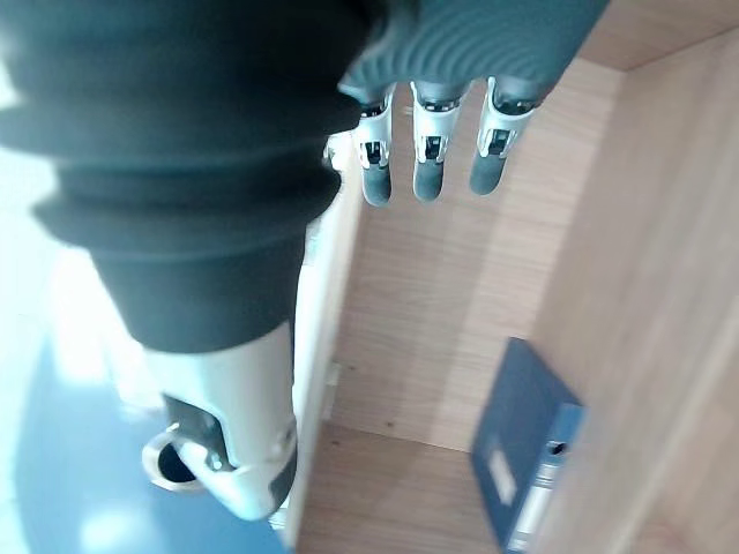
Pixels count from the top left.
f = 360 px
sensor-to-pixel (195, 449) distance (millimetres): 100
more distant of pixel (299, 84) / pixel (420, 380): pixel (420, 380)
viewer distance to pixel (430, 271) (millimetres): 569
